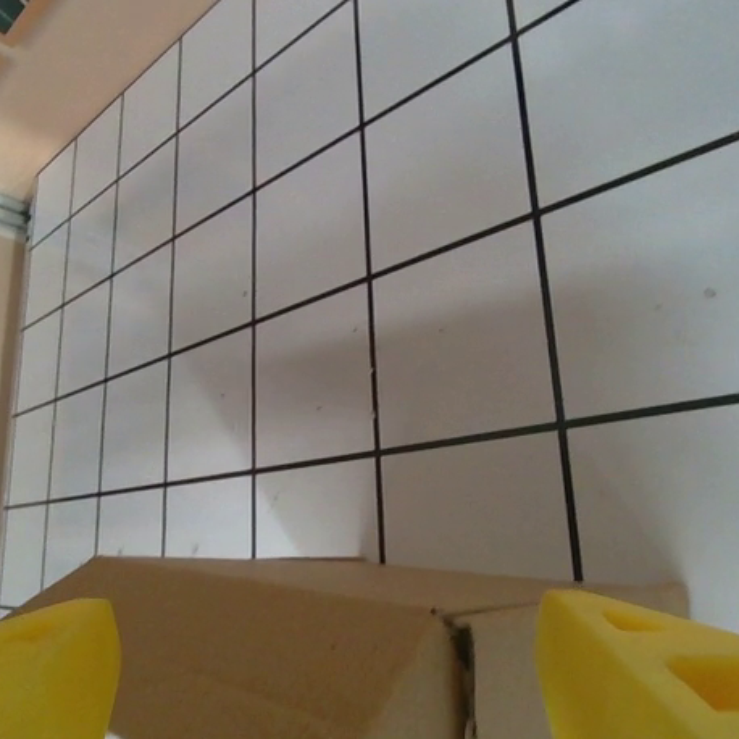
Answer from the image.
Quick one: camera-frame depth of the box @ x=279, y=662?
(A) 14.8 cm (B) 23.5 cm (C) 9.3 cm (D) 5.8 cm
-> (A)
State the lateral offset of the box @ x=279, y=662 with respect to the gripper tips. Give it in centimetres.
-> left: 0.9 cm
